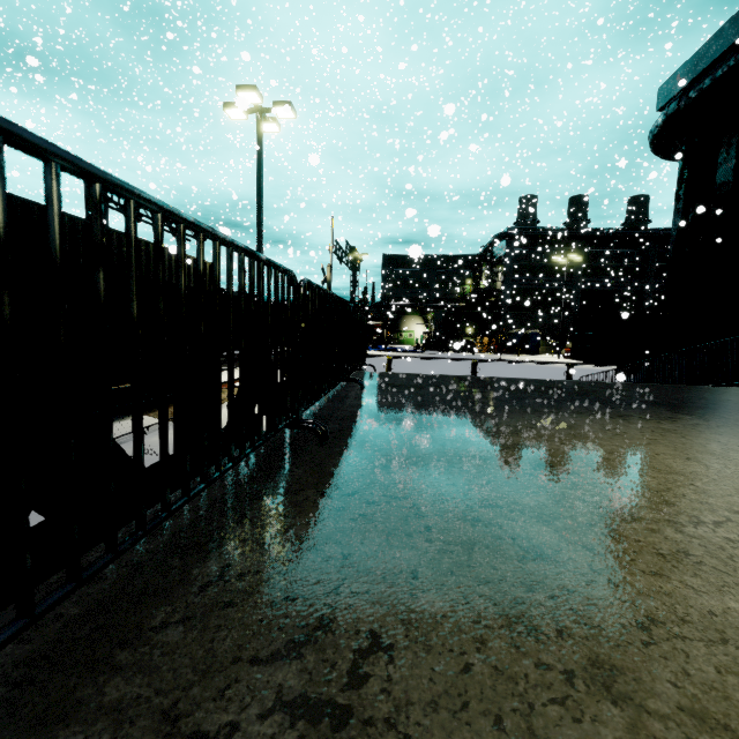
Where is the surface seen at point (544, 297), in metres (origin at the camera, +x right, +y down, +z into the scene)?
(21.07, -8.69, 44.50)

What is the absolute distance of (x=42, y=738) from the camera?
1.97 feet

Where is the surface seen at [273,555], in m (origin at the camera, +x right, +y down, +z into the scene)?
(-0.29, 0.55, 1.10)

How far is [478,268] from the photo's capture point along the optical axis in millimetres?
58781

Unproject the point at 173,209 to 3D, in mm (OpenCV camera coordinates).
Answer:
(-513, -419, 969)

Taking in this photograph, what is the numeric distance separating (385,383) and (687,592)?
12.6ft

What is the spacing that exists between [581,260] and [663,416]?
47.8m

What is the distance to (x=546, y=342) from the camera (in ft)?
148

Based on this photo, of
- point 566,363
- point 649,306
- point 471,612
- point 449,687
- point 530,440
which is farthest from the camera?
point 649,306

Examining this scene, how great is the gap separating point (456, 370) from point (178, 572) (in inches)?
958

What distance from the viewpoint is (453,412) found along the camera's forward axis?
10.4ft

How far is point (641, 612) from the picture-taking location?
3.02ft

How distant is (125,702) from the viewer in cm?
66

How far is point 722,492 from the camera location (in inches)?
65.8

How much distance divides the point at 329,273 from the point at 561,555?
56.7 ft

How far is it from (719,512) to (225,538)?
1.88m

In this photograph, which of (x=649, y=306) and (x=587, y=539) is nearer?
(x=587, y=539)

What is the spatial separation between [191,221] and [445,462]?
61.5 inches

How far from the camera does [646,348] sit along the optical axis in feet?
56.2

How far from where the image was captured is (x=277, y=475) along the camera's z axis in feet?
5.59

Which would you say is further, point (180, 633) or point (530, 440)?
point (530, 440)

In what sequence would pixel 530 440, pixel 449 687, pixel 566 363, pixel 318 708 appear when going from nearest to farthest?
pixel 318 708
pixel 449 687
pixel 530 440
pixel 566 363

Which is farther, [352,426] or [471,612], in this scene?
[352,426]
